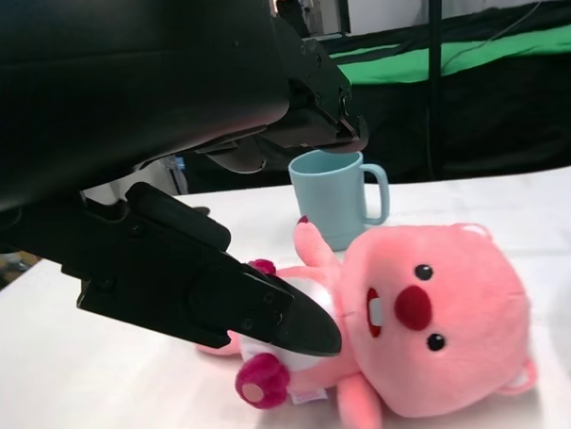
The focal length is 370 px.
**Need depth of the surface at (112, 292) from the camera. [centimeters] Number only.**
8.8

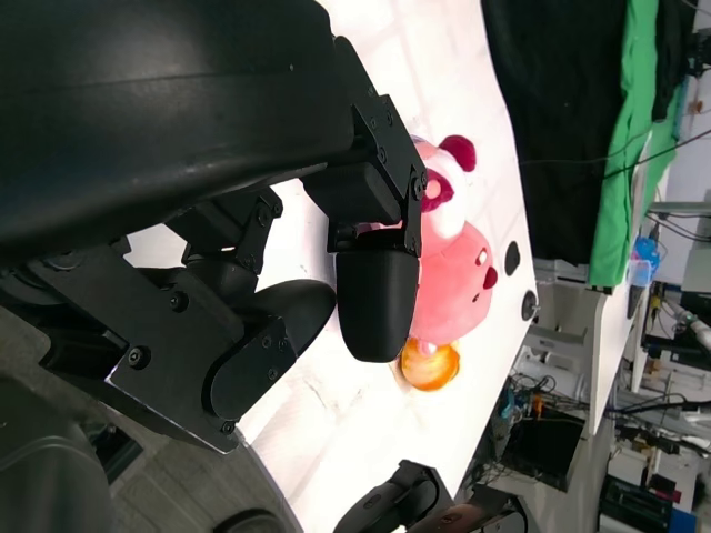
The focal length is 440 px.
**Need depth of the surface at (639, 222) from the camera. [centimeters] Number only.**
110.2

